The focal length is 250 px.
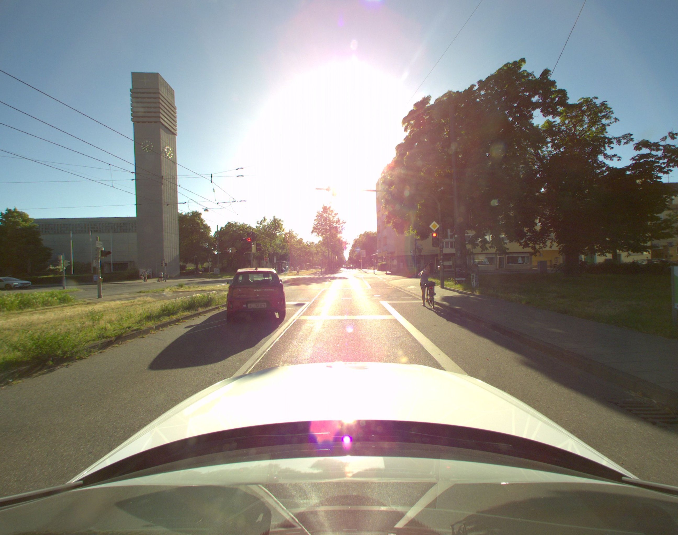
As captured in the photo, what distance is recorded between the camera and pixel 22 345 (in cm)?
388

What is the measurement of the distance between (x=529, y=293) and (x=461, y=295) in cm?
260

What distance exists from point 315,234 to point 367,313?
1955 inches

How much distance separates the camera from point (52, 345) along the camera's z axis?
4149 mm

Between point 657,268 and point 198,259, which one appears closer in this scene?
point 657,268

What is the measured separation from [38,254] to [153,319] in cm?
7696

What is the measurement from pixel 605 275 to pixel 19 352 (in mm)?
27433

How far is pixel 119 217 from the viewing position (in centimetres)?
6275

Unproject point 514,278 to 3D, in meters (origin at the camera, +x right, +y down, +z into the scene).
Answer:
(12.54, 0.94, 18.62)

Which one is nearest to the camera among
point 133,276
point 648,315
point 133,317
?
point 648,315

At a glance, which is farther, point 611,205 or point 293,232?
point 293,232

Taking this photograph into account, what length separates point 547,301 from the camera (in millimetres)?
8421

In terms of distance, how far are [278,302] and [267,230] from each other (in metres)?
45.3

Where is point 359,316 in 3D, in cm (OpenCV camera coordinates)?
(48, 150, 766)

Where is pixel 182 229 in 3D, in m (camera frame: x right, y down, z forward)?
(-40.33, -9.04, 63.60)

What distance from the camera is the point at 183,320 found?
7115 mm

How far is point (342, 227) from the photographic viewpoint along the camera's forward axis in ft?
178

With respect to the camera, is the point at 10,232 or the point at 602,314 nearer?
the point at 602,314

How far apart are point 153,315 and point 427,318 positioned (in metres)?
7.93

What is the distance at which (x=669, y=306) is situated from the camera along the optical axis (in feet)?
17.1

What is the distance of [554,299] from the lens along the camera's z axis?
8.50 m

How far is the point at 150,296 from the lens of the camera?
14372mm

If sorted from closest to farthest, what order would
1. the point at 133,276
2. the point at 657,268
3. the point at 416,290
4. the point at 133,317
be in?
the point at 133,317 → the point at 416,290 → the point at 657,268 → the point at 133,276
